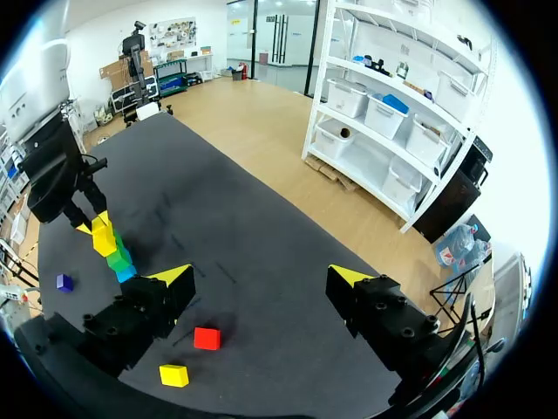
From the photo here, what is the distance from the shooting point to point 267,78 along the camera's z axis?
3.17m

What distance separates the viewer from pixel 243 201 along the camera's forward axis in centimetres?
36.9

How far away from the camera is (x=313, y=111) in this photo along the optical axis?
1.28 metres

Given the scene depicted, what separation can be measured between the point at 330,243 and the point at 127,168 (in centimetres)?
55.7

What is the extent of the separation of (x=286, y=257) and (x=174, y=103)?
3162 millimetres

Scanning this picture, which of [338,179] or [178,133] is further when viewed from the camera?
[338,179]

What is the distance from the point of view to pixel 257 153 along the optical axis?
1661mm

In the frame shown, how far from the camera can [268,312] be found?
240 millimetres

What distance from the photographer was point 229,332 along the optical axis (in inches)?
8.44

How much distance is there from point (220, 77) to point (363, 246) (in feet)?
14.34

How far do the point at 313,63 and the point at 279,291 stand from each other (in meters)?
3.34

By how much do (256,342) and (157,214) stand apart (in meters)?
0.30

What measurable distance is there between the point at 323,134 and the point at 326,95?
2.03 m

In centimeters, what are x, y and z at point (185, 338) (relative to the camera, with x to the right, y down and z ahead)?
(-12.0, 19.9, 19.8)

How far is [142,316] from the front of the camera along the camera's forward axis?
4.8 cm

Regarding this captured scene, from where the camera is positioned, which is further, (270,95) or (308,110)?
(270,95)

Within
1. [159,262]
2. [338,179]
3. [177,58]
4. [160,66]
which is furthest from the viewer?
[177,58]

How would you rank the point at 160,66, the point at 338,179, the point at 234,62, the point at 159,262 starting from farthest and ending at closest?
1. the point at 234,62
2. the point at 160,66
3. the point at 338,179
4. the point at 159,262

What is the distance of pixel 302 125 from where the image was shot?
2090 millimetres

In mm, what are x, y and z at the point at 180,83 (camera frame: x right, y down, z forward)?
(-1715, -2363, 2776)

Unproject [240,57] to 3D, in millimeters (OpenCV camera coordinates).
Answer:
(-590, -3206, 3085)

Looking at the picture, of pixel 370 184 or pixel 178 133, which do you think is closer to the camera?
pixel 178 133

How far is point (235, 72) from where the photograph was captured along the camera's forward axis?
314.6 centimetres
